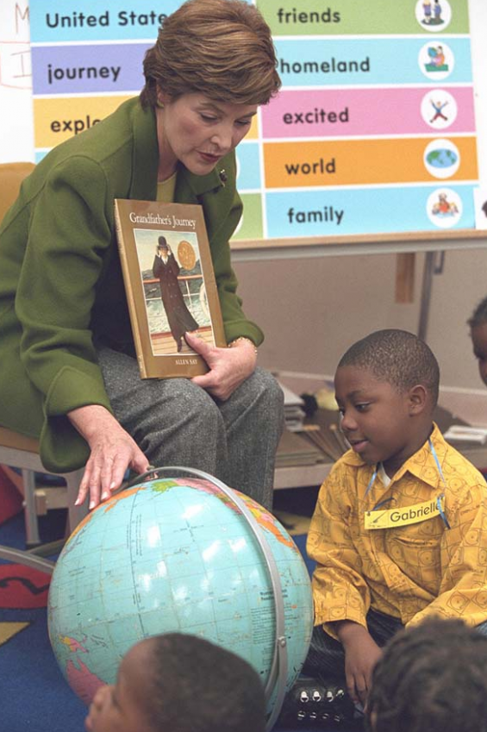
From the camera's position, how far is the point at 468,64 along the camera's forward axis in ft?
10.8

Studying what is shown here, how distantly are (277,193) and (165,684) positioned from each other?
2.18m

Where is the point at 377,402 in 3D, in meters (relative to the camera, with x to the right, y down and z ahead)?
(0.27, 0.07, 1.98)

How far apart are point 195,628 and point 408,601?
25.8 inches

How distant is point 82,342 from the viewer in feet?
6.84

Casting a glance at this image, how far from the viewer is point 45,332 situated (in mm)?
2064

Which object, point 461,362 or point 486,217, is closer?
point 486,217

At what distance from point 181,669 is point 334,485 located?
93 centimetres

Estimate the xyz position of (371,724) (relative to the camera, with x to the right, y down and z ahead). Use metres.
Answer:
(0.17, 0.48, 1.33)

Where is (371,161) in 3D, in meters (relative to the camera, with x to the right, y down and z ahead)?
(0.42, -0.66, 3.22)

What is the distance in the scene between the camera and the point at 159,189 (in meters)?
2.28

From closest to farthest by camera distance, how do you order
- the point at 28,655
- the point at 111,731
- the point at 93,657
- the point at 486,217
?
the point at 111,731
the point at 93,657
the point at 28,655
the point at 486,217

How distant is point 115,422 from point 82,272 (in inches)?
14.0

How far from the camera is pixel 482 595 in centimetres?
190

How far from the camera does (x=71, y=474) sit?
2219mm

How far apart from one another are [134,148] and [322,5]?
4.51 ft

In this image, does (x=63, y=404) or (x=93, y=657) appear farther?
(x=63, y=404)

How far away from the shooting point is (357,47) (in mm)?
3232

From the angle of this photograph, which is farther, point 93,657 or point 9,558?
point 9,558

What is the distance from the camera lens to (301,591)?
5.57ft

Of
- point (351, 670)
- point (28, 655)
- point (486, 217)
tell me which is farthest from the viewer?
point (486, 217)

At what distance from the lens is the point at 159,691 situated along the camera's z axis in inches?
48.5

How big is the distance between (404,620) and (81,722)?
69 cm
